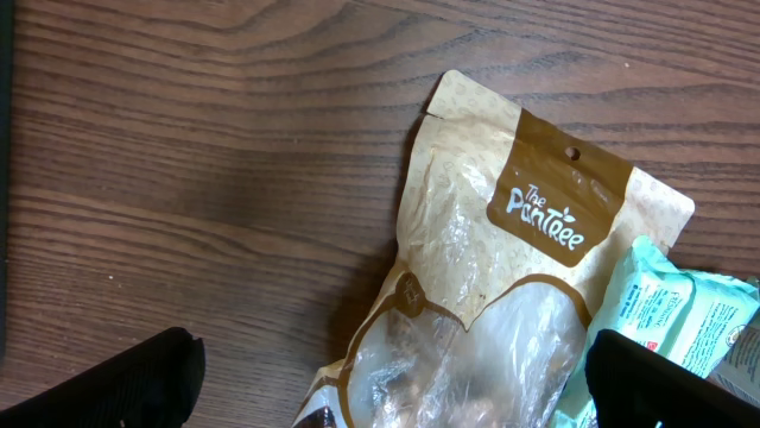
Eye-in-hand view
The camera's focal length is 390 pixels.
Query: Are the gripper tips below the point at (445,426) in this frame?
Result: no
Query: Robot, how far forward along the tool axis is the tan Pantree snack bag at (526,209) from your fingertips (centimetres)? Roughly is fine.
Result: 9 cm
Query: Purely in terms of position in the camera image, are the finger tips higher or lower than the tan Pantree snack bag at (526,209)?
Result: lower
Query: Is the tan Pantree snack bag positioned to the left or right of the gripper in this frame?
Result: right
